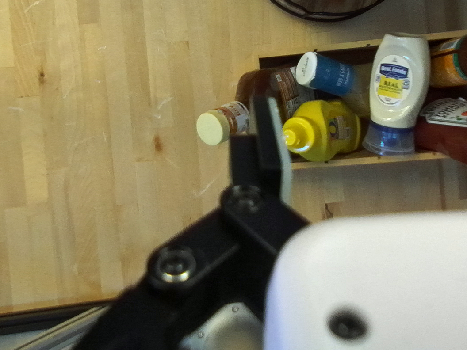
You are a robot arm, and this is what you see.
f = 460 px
Okay, and how long is the mayonnaise bottle at x=401, y=61?
~138 mm.
Which one is farther, camera-wise: the mayonnaise bottle at x=401, y=61 or the round tray at x=321, y=7?
The round tray.
